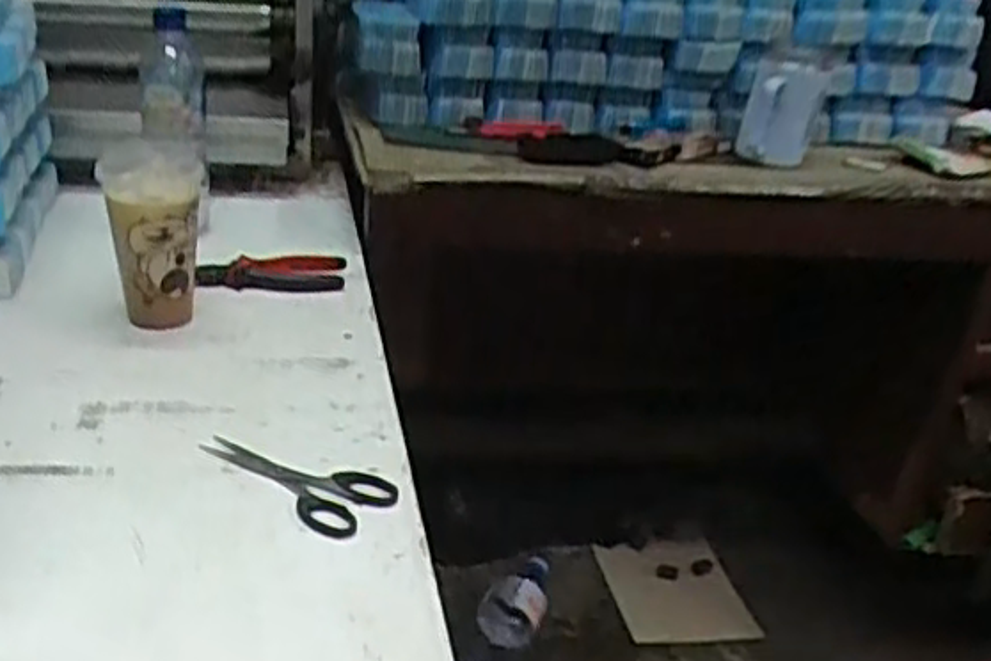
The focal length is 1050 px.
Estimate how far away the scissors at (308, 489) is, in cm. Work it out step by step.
Edge pixels: (199, 447), (399, 496)
True span across the view ≈ 14.5 cm
Span in the image = √((399 - 199)² + (496 - 447)²) = 206 px
Depth = focal length × true span / span in the image = 1050 × 14.5 / 206 = 73.9 cm
